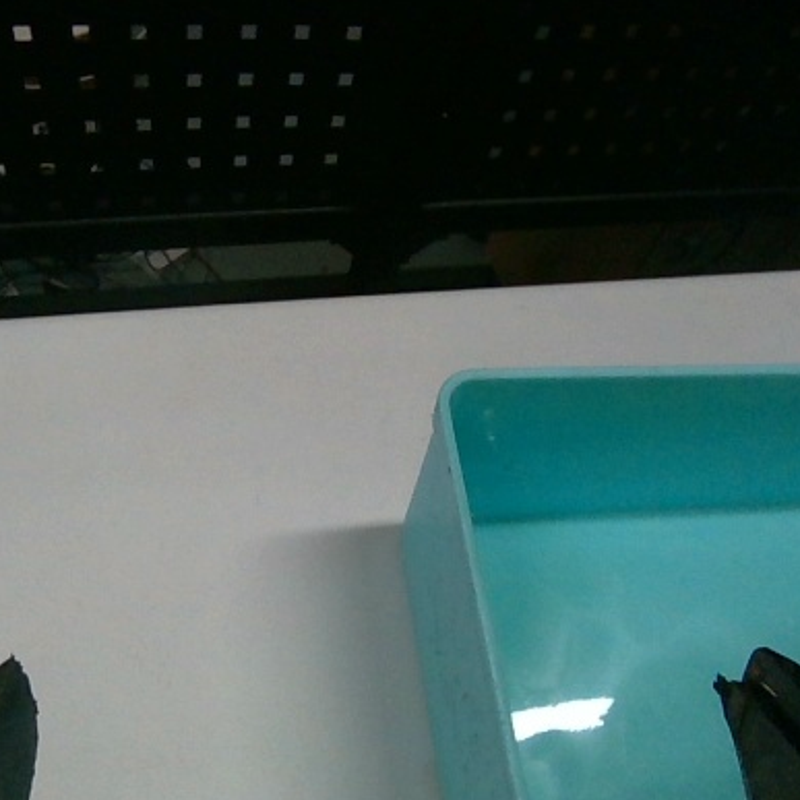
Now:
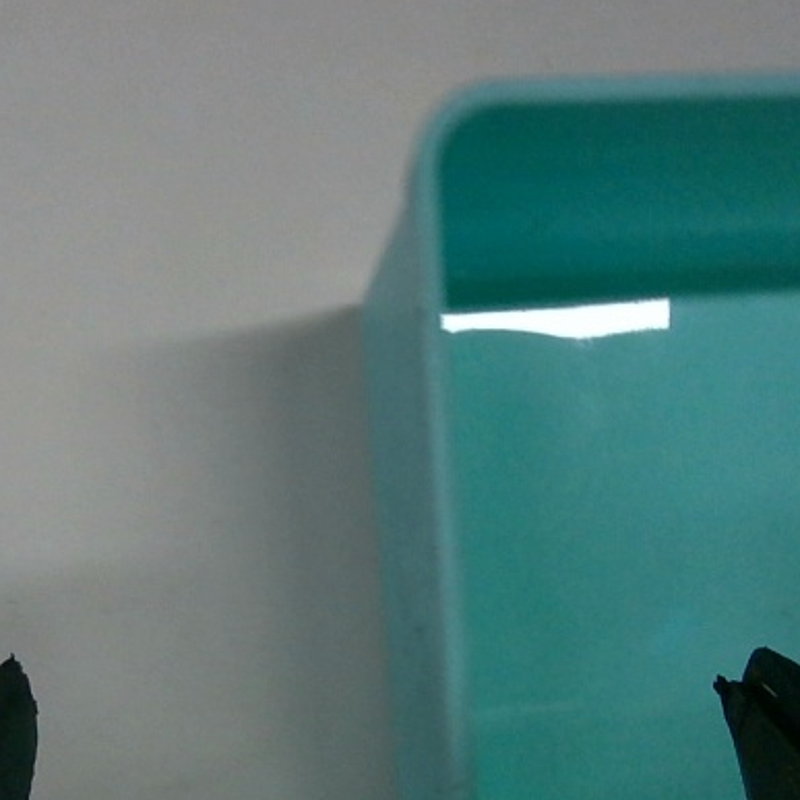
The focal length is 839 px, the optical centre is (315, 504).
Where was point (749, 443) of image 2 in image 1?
[624, 653]
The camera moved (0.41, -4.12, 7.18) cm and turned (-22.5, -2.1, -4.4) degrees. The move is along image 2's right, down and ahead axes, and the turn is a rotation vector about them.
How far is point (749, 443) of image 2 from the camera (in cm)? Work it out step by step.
In image 1: (624, 653)
Lens distortion: small
Corrected for the turn = (624, 653) rotated by (22.5, 2.1, 4.4) degrees = (661, 344)
Disparity in y = 344 - 443 = -99 px
Pixels from centre = 344 - 504 = -160 px
Depth = (focal length * move down - pixels from centre * move ahead) / disparity = (839 * (-4.12) - (-160) * 7.18) / (-99) = (-3456.68 - (-1148.8)) / (-99) = -2307.88 / (-99) = 23.3 cm
